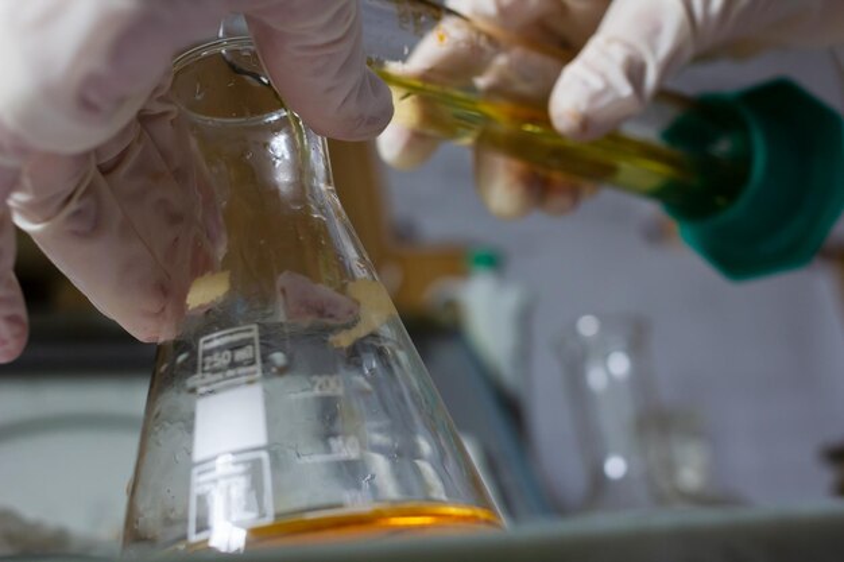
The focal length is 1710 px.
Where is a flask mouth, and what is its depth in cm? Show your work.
Pixel: (225, 84)
Edge pixels: (173, 66), (287, 111)
Size in the image = sqrt((287 - 173)**2 + (111 - 66)**2) = 123 px
Physical size ~ 3.3 cm
Distance = focal length * physical size / size in the image = 1710 * 3.3 / 123 = 45.9 cm
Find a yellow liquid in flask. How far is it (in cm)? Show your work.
Pixel: (368, 524)
Edge pixels: (185, 549), (495, 514)
Size in the image = sqrt((495 - 185)**2 + (549 - 514)**2) = 312 px
Physical size ~ 7.2 cm
Distance = focal length * physical size / size in the image = 1710 * 7.2 / 312 = 39.5 cm
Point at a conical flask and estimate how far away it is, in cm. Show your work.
Pixel: (286, 355)
Edge pixels: (225, 43), (318, 537)
Size in the image = sqrt((318 - 225)**2 + (537 - 43)**2) = 503 px
Physical size ~ 12.6 cm
Distance = focal length * physical size / size in the image = 1710 * 12.6 / 503 = 42.8 cm
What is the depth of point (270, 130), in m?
0.46
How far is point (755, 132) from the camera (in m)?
0.65
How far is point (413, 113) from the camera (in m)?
0.56
